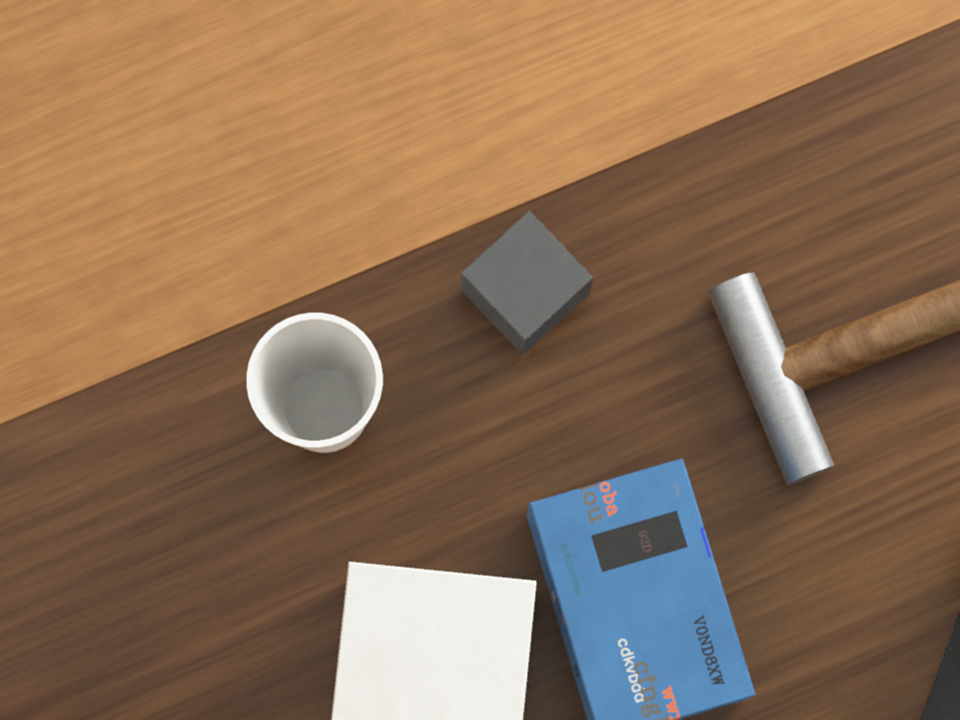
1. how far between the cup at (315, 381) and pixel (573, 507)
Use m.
Around 0.16 m, point to point.
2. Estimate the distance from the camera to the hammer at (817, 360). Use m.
Approximately 1.46 m.
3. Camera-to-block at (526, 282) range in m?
About 1.44 m.
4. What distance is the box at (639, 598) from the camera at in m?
I'd say 1.40 m.
